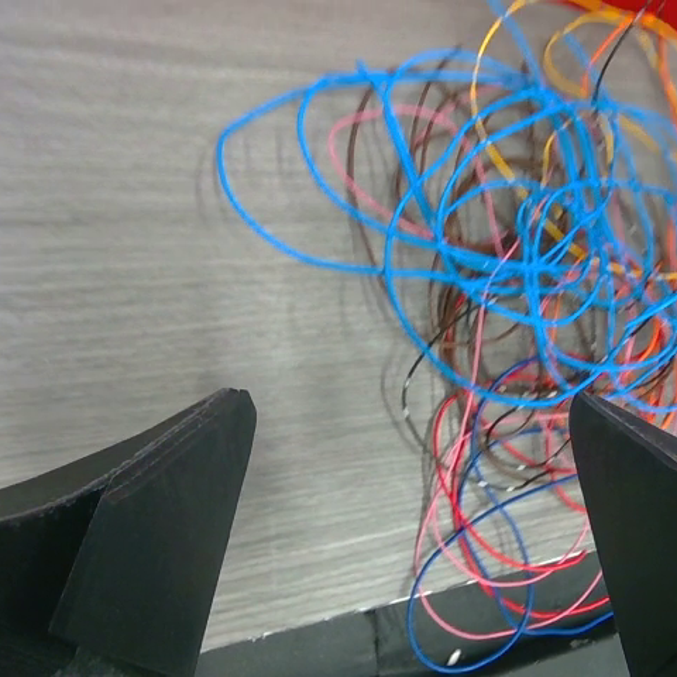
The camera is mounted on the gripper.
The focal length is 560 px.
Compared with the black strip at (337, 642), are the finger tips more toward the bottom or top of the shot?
top
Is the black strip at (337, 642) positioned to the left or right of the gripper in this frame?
left
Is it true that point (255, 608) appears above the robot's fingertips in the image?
no
